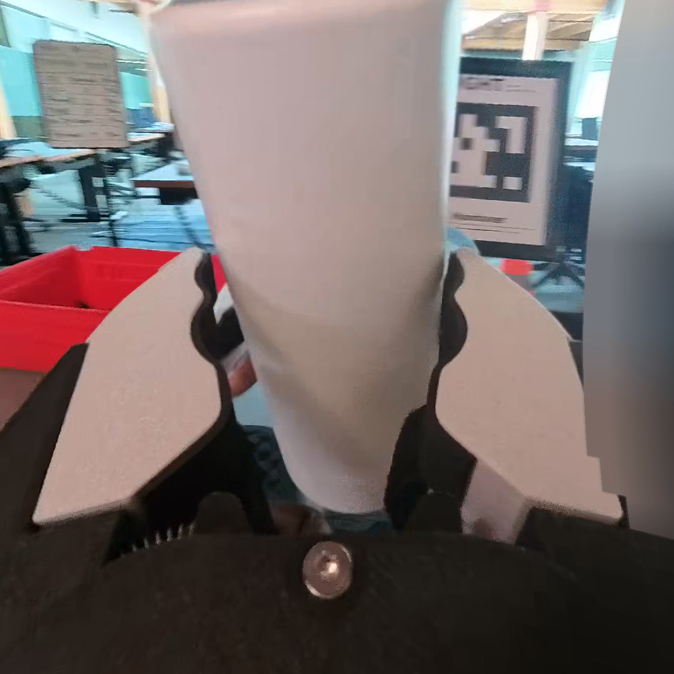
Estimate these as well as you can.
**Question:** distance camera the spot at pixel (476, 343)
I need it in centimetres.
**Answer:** Approx. 8.9 cm.

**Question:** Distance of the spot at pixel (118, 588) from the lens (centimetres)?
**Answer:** Approx. 5.2 cm.

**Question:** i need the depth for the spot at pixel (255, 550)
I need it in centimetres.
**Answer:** Approx. 5.5 cm.

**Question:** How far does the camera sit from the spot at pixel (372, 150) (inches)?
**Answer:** Approx. 3.1 in.

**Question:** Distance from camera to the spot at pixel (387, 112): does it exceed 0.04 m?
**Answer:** Yes.

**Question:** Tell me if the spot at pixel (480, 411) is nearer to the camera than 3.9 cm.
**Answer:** No.

